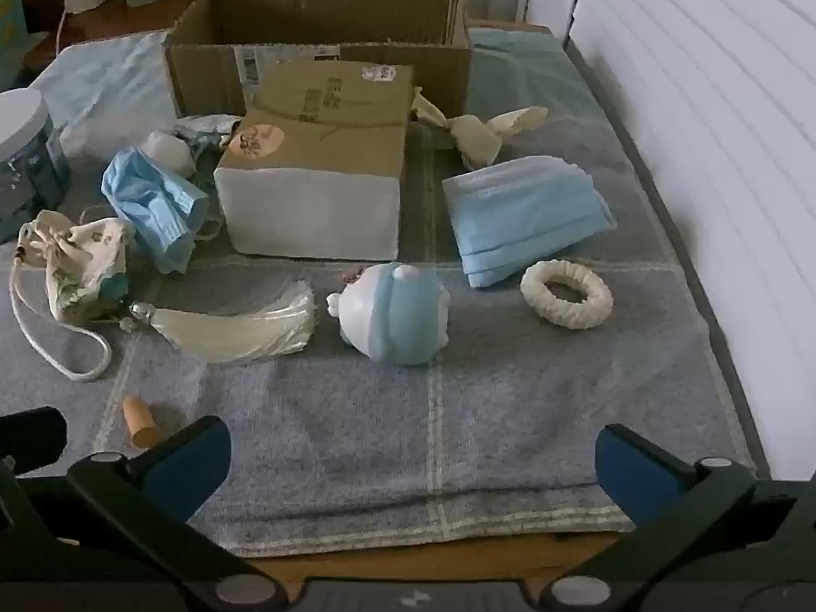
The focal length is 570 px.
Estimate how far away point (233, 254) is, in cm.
30.4
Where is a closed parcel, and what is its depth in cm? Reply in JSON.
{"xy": [317, 161], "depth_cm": 26.9}
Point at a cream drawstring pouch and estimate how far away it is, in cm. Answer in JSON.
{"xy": [81, 264], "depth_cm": 26.6}
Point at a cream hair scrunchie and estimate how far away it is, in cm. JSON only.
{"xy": [566, 294], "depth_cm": 29.3}
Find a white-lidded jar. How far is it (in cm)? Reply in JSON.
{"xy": [1, 168], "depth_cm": 27.8}
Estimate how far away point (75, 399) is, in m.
0.236
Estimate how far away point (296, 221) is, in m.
0.286
